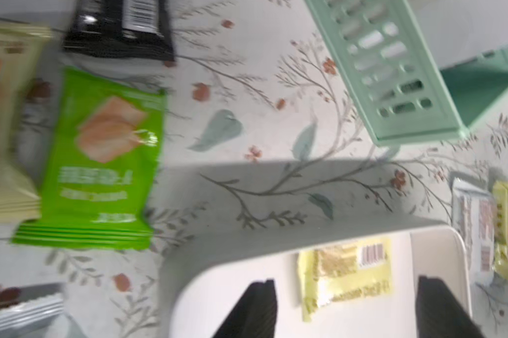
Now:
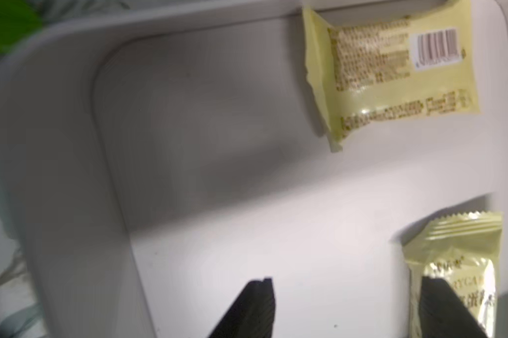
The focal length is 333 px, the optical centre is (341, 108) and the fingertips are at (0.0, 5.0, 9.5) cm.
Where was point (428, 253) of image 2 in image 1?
out of view
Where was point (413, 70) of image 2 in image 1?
[358, 268]
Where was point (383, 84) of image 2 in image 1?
[340, 277]
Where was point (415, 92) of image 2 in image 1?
[358, 282]
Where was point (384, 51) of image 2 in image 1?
[343, 256]
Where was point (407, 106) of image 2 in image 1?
[353, 292]
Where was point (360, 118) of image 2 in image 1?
[325, 299]
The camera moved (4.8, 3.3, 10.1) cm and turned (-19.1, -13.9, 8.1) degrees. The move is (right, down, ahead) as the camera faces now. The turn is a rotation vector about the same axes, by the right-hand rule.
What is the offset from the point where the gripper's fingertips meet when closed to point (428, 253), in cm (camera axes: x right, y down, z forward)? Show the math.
Match in image 1: out of view, so can't triangulate
Estimated depth ≈ 15.3 cm
Right of the camera ≈ 4.0 cm
Down from the camera ≈ 6.3 cm
From the fingertips = (right, down, depth) - fingertips = (4.0, 6.3, 15.3) - (0.0, 5.0, 9.5) = (4.0, 1.3, 5.8) cm
Between the fingers? no
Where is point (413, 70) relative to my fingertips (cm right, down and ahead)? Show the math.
Match in image 1: (358, 268)
Lens distortion: small, but non-square pixels can throw off triangulation
Estimated depth ≈ 13.6 cm
Right of the camera = (x - centre x) * depth / focal length = (413 - 341) * 13.6 / 333 = 2.9 cm
Down from the camera = (y - centre y) * depth / focal length = (70 - 108) * 13.6 / 333 = -1.6 cm
From the fingertips = (right, down, depth) - fingertips = (2.9, -1.6, 13.6) - (0.0, 5.0, 9.5) = (2.9, -6.6, 4.1) cm
Between the fingers? no
